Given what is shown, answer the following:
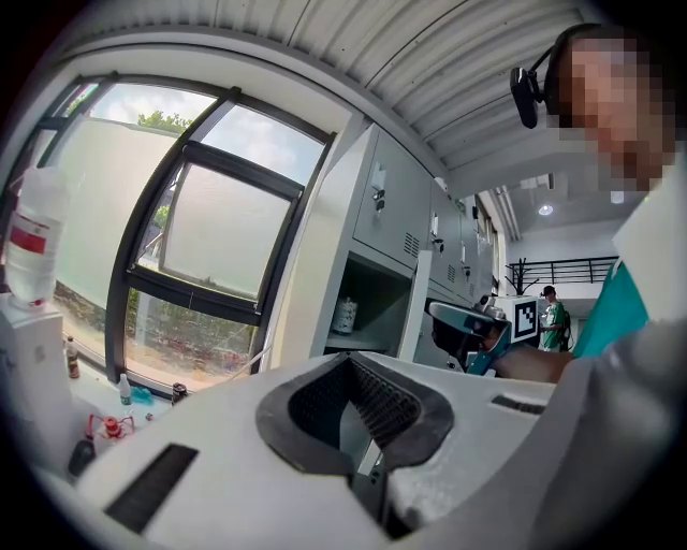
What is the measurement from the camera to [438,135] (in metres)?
1.14

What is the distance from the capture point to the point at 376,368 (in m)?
0.08

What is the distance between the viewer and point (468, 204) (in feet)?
6.66

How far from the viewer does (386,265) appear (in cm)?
41.7

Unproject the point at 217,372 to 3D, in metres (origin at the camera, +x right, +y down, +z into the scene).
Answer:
(-0.808, 0.632, 0.780)

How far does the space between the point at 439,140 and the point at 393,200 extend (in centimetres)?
152.1

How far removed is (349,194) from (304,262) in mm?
275

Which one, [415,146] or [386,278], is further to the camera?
[415,146]

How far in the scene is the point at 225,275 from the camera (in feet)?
2.75

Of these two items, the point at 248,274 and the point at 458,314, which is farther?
the point at 248,274

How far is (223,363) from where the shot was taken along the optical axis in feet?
2.65

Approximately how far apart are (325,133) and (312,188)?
64.1 centimetres

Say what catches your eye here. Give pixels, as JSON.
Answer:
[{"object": "distant person", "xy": [553, 317]}]

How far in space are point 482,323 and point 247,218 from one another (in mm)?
1157

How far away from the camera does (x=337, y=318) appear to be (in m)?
0.47

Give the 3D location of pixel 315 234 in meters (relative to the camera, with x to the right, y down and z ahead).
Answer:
(-0.100, -0.131, 0.539)

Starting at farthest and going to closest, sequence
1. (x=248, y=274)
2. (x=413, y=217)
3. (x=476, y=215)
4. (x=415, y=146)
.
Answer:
(x=476, y=215) → (x=415, y=146) → (x=248, y=274) → (x=413, y=217)

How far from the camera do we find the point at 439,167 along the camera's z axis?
1.35 meters
